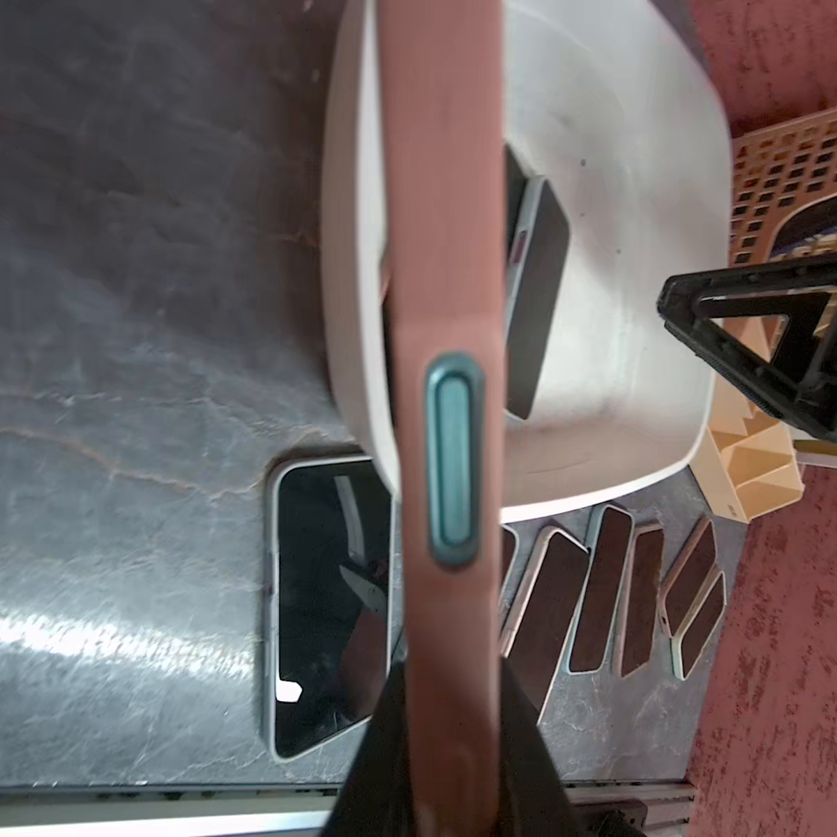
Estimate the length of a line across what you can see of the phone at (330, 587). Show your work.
Real size ≈ 15.4 cm
Edges: (330, 457), (330, 739)
Size in the image = 739 − 457 = 282 px
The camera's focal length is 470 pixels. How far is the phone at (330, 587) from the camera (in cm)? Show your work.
Distance from the camera = focal length × real size / size in the image = 470 × 15.4 / 282 = 25.7 cm
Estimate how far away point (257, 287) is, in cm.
22.3
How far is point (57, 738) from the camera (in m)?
0.188
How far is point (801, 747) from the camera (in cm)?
67.0
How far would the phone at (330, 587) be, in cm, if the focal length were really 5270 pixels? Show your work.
Distance from the camera = focal length × real size / size in the image = 5270 × 15.4 / 282 = 287.8 cm
